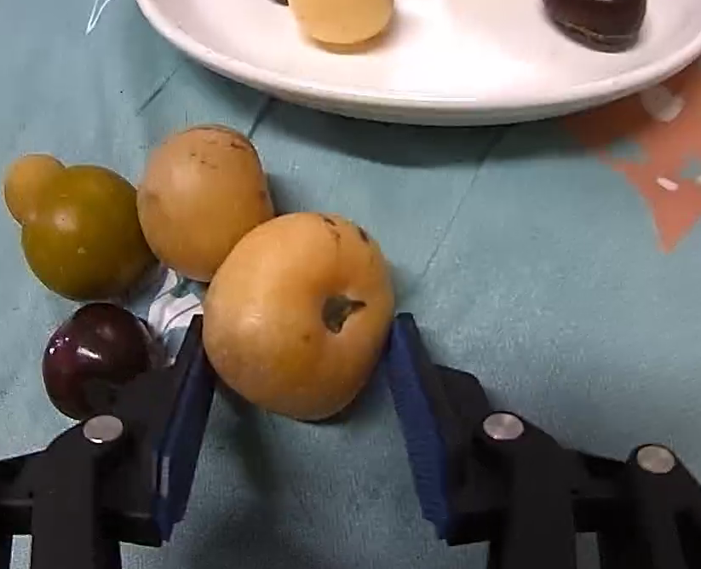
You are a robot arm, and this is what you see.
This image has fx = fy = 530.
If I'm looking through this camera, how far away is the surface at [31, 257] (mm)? The camera is 123 millimeters from the surface at [31, 257].
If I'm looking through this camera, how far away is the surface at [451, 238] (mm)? The camera is 136 millimeters from the surface at [451, 238].
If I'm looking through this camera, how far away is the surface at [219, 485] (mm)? The camera is 120 millimeters from the surface at [219, 485].
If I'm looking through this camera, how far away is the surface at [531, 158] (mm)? The camera is 141 millimeters from the surface at [531, 158].
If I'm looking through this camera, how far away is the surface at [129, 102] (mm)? The camera is 177 millimeters from the surface at [129, 102].
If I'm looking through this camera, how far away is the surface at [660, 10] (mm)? The camera is 157 millimeters from the surface at [660, 10].
